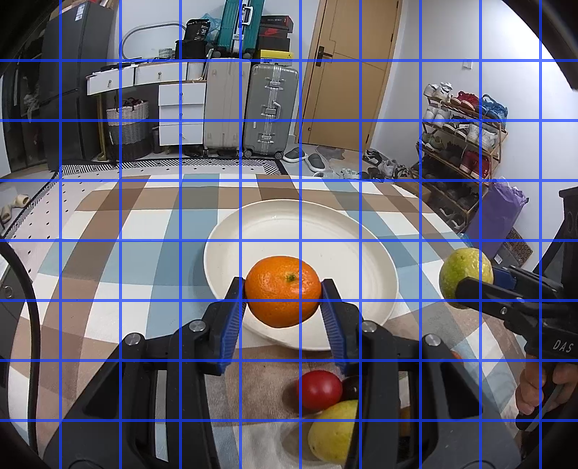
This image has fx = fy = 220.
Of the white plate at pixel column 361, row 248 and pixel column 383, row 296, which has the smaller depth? pixel column 383, row 296
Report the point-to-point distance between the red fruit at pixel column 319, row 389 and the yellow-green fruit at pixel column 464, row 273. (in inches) 5 inches
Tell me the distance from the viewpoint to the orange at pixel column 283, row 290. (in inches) 4 inches
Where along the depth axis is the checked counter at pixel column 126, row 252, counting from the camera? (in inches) 8 inches
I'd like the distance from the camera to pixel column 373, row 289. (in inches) 9 inches
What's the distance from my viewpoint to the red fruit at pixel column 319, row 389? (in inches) 4 inches
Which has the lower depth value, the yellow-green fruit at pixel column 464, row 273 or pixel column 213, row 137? the yellow-green fruit at pixel column 464, row 273
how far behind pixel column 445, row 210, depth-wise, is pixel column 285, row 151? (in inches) 20 inches
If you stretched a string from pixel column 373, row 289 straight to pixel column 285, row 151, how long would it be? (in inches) 69 inches
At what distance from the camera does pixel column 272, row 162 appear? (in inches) 64 inches
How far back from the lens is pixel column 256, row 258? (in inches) 9 inches
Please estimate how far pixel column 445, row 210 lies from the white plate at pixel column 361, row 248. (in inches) 59 inches
